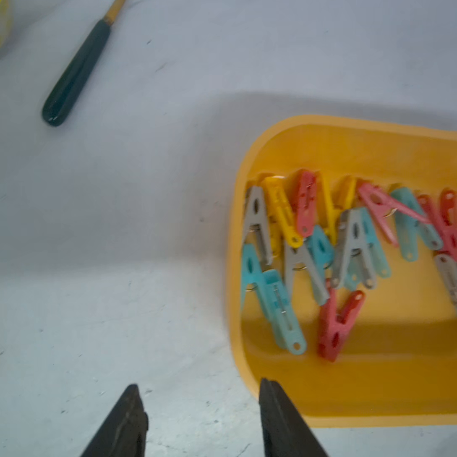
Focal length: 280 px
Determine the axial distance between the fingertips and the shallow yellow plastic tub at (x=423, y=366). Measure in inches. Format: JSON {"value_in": 3.6}
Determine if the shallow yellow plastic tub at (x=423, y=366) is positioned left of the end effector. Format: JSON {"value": false}
